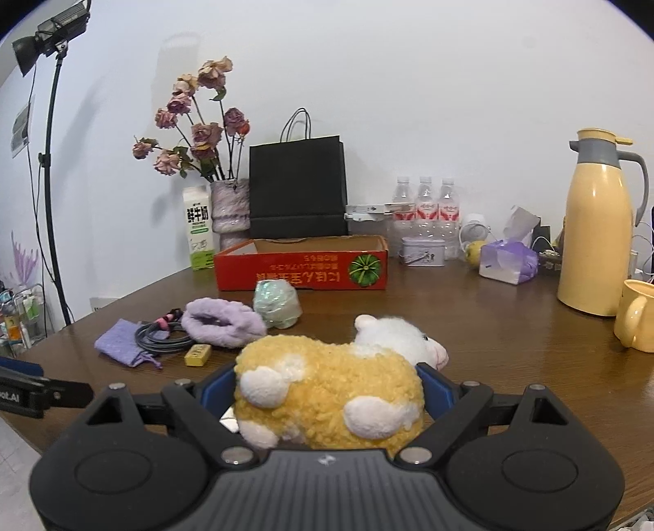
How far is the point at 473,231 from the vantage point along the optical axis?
73.7 cm

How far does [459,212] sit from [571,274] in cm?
41.3

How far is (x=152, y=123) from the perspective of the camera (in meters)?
0.862

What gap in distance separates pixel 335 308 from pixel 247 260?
20.1 cm

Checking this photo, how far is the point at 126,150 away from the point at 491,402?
4.373 feet

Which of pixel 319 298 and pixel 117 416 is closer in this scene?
pixel 117 416

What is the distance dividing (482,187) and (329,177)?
1.454 feet

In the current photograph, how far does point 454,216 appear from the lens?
0.751 m

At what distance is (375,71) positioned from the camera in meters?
0.707

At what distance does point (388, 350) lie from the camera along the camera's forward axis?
13.0cm

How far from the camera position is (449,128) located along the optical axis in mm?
726

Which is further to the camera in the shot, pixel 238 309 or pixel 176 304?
pixel 176 304

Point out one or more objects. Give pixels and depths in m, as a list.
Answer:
- red box [303, 266]: 0.548 m
- plush sheep [331, 392]: 0.113 m

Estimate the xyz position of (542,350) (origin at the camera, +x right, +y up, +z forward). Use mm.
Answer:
(259, -67, 296)

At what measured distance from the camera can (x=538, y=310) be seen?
16.21 inches

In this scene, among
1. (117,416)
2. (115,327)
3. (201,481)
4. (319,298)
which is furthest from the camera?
(319,298)

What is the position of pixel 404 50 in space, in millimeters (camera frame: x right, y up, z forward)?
(228, 730, 667)

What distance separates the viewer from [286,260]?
54.7 cm
